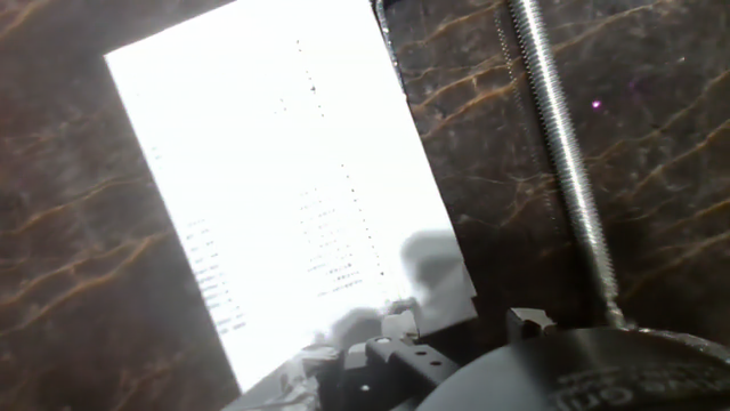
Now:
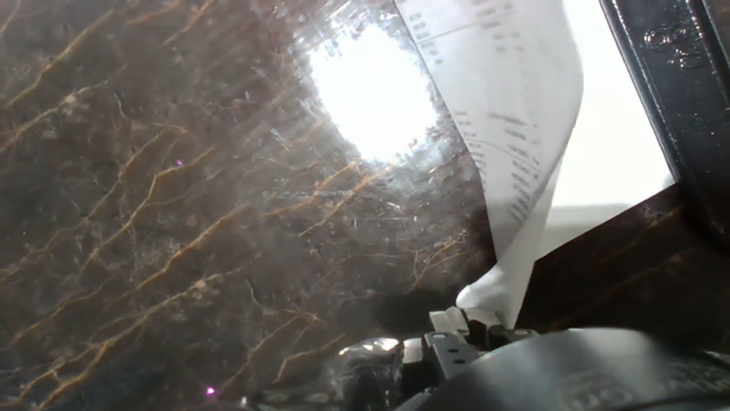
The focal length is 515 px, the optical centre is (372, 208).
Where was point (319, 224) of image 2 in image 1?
[22, 326]
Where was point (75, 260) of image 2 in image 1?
out of view
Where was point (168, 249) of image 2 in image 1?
out of view
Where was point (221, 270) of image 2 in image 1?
out of view
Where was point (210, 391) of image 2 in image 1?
out of view
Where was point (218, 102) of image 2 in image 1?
out of view
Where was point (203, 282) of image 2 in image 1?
out of view
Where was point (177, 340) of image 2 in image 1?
out of view
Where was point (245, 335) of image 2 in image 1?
out of view
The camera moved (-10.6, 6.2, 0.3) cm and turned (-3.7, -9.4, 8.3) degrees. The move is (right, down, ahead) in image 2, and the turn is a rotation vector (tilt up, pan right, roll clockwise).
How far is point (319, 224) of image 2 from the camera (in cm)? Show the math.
Match in image 1: (22, 326)
Lens distortion: small
Without the rotation = (22, 326) rotated by (3.7, 9.4, -8.3) degrees = (153, 321)
Disparity in x = 153 - 319 = -166 px
Pixels from centre = 153 - 372 = -219 px
Depth = (focal length * move right - pixels from centre * move ahead) / disparity = (515 * (-10.6) - (-219) * 0.3) / (-166) = (-5459 - (-65.7)) / (-166) = -5393.3 / (-166) = 32.5 cm
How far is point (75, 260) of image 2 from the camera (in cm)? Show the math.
Match in image 1: out of view, so can't triangulate
Depth: about 34.8 cm
